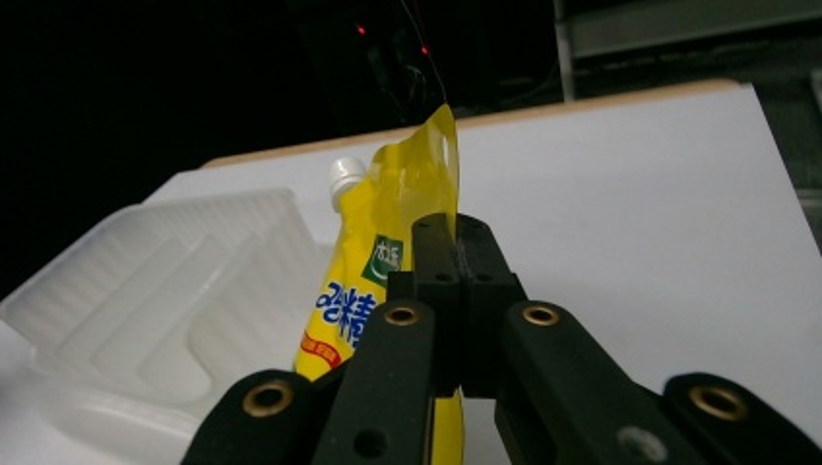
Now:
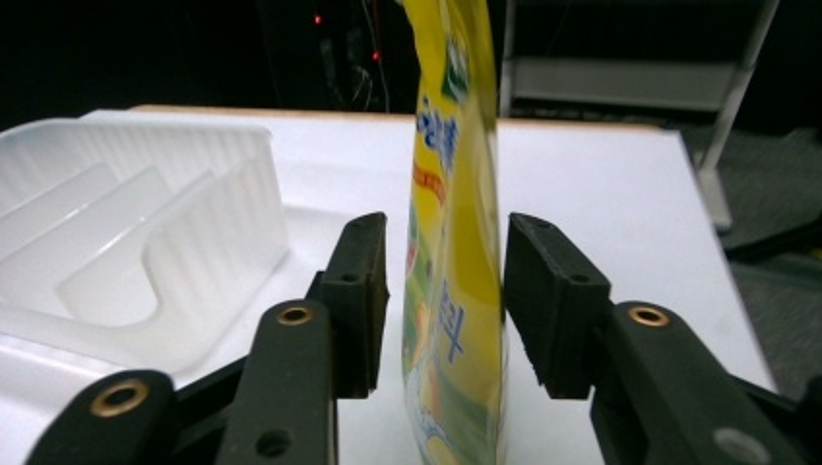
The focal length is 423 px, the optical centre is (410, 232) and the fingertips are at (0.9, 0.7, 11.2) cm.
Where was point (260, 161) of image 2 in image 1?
[292, 216]
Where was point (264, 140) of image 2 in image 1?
[289, 199]
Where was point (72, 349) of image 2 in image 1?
[168, 414]
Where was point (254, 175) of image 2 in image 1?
[291, 227]
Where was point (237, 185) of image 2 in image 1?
[278, 238]
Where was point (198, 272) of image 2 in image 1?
[245, 340]
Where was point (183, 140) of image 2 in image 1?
[228, 208]
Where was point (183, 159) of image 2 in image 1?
[232, 224]
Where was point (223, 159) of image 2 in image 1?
[263, 220]
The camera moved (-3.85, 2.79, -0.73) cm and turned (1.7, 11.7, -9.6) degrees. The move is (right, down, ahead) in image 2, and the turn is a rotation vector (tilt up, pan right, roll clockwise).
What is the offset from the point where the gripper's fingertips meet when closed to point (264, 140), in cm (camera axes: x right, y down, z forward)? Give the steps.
Match in image 1: (289, 199)
Lens distortion: small
Without the rotation = (289, 199) rotated by (-1.7, -11.7, 9.6) degrees = (196, 180)
Parallax in x = 196 - 264 = -68 px
Pixels from centre = 196 - 410 = -214 px
Depth = (focal length × move right - pixels from centre × move ahead) / parallax = (423 × (-3.85) - (-214) × (-0.73)) / (-68) = (-1628.55 - 156.22) / (-68) = -1784.77 / (-68) = 26.2 cm
Right of the camera = (x - centre x) × depth / focal length = (264 - 410) × 26.2 / 423 = -9.0 cm
Down from the camera = (y - centre y) × depth / focal length = (140 - 232) × 26.2 / 423 = -5.7 cm
From the fingertips = (right, down, depth) - fingertips = (-9.0, -5.7, 26.2) - (0.9, 0.7, 11.2) = (-9.9, -6.4, 15.0) cm
Between the fingers? no
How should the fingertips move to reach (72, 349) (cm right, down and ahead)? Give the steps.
Match in image 1: (168, 414)
Lens distortion: small
Without the rotation = (168, 414) rotated by (-1.7, -11.7, 9.6) degrees = (-4, 402)
Parallax in x = -4 - 72 = -76 px
Pixels from centre = -4 - 410 = -414 px
Depth = (focal length × move right - pixels from centre × move ahead) / parallax = (423 × (-3.85) - (-414) × (-0.73)) / (-76) = (-1628.55 - 302.22) / (-76) = -1930.77 / (-76) = 25.4 cm
Right of the camera ≈ -20.5 cm
Down from the camera ≈ 7.2 cm
From the fingertips = (right, down, depth) - fingertips = (-20.5, 7.2, 25.4) - (0.9, 0.7, 11.2) = (-21.4, 6.5, 14.2) cm
Between the fingers? no
